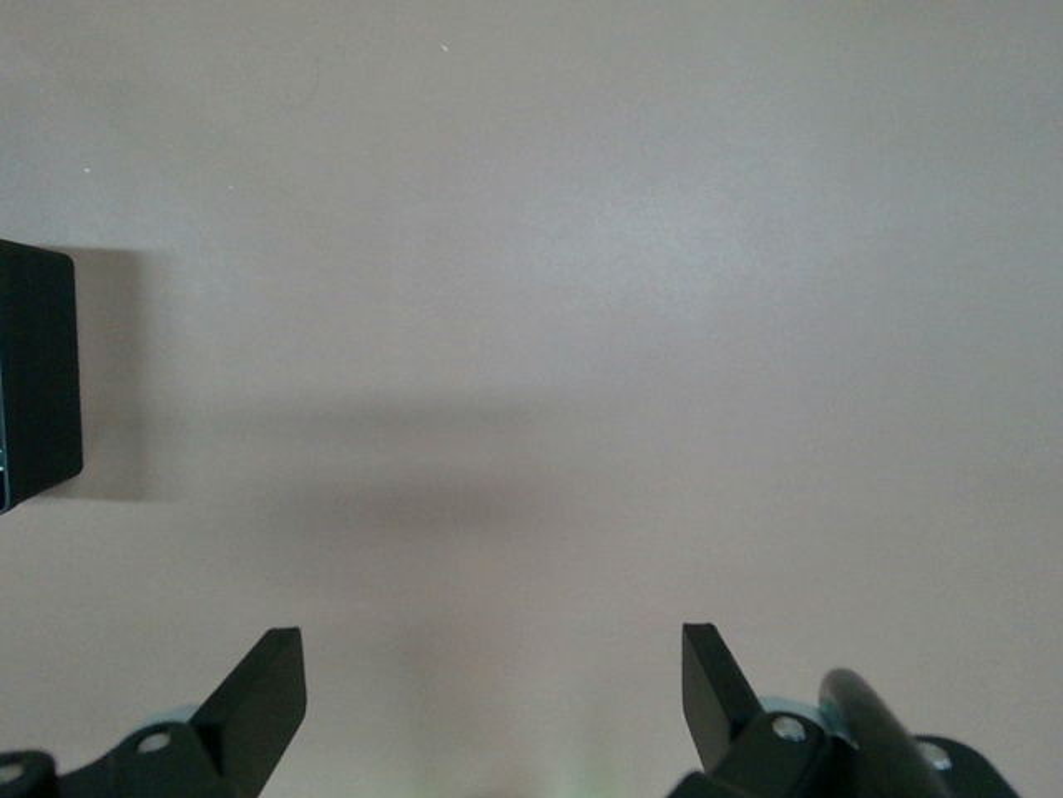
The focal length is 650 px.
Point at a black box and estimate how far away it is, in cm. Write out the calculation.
Location: (39, 311)
Endpoints: (41, 250), (41, 491)
Size in the image = 491 - 250 = 241 px
Real size: about 21.9 cm
Distance = focal length * real size / size in the image = 650 * 21.9 / 241 = 59.1 cm
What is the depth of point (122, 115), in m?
0.605
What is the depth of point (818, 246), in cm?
60.0
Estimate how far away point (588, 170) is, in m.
0.598
